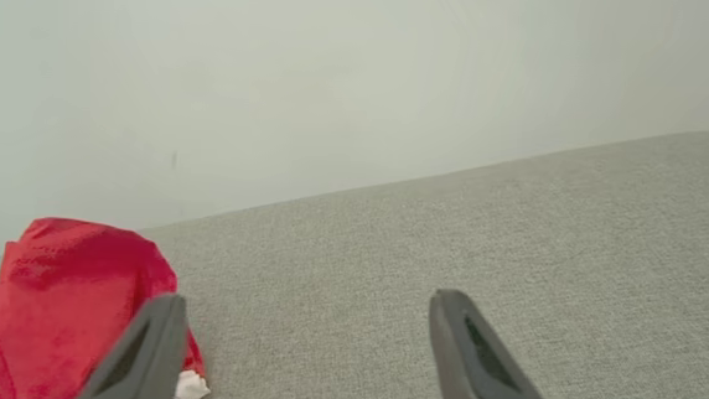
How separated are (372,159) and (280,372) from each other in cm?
39.5

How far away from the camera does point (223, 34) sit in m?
0.58

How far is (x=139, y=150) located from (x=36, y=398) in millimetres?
436

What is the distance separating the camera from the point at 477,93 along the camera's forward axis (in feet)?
2.02

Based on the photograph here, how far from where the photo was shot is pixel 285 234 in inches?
15.77

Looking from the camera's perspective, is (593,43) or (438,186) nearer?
(438,186)

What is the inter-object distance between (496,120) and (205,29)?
0.978 feet

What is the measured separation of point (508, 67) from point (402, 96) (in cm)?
10.5

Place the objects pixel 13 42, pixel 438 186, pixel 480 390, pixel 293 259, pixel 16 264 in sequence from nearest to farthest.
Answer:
pixel 480 390 → pixel 16 264 → pixel 293 259 → pixel 438 186 → pixel 13 42

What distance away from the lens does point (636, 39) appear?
23.74 inches

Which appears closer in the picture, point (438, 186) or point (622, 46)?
point (438, 186)

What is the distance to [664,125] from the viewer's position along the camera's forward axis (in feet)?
2.09

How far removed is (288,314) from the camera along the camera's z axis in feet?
1.01

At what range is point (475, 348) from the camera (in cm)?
9.4

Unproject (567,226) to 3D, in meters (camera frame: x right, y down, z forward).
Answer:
(0.121, 0.016, 0.353)

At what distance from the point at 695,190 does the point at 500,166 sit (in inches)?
5.26

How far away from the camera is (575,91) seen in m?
0.62

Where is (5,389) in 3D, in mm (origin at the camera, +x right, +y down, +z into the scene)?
(-133, 73, 221)

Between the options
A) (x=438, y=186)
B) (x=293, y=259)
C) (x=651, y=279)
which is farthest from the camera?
(x=438, y=186)

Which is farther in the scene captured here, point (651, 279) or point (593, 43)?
point (593, 43)

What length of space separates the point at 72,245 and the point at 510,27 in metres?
0.48

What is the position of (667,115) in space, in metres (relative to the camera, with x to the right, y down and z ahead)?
(0.315, -0.083, 0.635)

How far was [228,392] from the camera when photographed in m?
0.26
